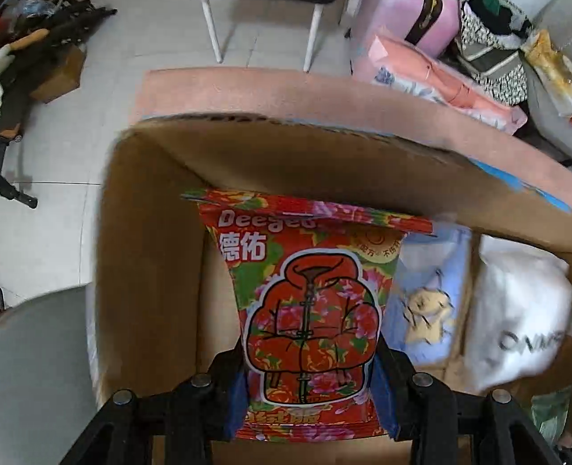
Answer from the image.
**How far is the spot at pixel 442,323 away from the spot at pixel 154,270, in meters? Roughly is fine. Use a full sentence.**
In the real scene, the spot at pixel 442,323 and the spot at pixel 154,270 are separated by 0.17 meters, point to point.

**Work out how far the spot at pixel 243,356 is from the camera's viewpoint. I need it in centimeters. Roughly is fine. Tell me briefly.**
The depth of the spot at pixel 243,356 is 9 centimeters.

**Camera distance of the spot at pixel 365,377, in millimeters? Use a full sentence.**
The spot at pixel 365,377 appears at a camera distance of 90 millimeters.

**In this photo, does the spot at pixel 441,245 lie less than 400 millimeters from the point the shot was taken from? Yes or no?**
yes

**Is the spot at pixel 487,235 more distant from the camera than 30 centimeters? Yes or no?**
no

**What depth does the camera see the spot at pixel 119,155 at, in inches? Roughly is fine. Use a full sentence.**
From where the picture was taken, the spot at pixel 119,155 is about 3 inches away.

